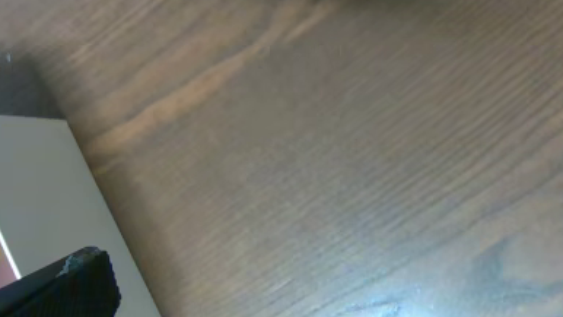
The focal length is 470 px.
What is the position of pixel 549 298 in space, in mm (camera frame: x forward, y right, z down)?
(274, 161, 84)

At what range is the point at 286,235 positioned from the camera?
1.042 feet

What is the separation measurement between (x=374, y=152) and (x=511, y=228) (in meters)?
0.10

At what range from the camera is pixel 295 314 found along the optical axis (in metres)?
0.32

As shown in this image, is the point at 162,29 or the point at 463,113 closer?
the point at 463,113

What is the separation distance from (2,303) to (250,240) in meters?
0.25

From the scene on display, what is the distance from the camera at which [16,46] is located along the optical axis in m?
0.37

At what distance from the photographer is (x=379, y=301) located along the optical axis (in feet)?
0.99

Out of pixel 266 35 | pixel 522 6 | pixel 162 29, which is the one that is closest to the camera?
pixel 522 6

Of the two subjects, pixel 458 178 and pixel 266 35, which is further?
pixel 266 35

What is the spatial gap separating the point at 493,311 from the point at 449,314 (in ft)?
0.09

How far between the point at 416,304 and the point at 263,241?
10.6 cm

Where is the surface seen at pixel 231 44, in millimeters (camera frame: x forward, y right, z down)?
(326, -34, -78)

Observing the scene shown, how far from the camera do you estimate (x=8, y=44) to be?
37.6 centimetres

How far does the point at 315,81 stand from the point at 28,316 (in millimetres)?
251

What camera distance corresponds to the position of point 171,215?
0.34 meters

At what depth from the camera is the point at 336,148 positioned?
307 millimetres

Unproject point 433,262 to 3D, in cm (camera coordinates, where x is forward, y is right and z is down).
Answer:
(29.2, 9.6, 6.4)

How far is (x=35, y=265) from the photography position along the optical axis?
275 millimetres

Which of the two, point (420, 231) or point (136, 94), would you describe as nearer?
point (420, 231)

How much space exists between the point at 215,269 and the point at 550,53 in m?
0.26

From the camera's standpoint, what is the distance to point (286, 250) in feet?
1.04

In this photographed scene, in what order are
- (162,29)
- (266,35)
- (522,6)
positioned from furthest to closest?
(162,29)
(266,35)
(522,6)
